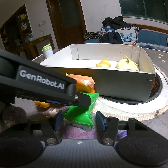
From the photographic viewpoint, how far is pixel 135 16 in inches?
67.67

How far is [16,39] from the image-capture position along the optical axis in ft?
9.68

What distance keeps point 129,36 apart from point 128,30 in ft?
0.37

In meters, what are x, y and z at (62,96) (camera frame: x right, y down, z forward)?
(-0.016, 0.009, 0.071)

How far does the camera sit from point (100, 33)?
4.767 ft

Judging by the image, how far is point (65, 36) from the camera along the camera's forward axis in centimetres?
235.5

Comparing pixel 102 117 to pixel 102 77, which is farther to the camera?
pixel 102 77

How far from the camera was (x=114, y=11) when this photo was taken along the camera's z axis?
1.44 m

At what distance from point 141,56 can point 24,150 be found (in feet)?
1.17

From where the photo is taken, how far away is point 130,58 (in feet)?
1.02

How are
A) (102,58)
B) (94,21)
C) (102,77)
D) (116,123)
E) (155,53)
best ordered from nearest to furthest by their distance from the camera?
(116,123) < (102,77) < (102,58) < (155,53) < (94,21)

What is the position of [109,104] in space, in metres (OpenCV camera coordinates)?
(0.055, 0.042, 0.195)

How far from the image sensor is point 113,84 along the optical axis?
0.607 feet

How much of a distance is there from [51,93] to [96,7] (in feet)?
7.08

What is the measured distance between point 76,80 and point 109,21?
6.156 feet

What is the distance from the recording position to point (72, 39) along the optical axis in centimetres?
234.8

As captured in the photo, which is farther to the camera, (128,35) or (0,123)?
(128,35)

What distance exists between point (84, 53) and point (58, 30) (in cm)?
230.7

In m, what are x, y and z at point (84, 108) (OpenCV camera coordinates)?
(0.000, 0.039, 0.152)

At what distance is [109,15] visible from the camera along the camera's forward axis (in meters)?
1.53

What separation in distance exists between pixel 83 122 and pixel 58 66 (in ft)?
0.43

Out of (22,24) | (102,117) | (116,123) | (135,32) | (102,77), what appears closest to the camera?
(116,123)

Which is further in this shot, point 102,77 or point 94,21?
point 94,21
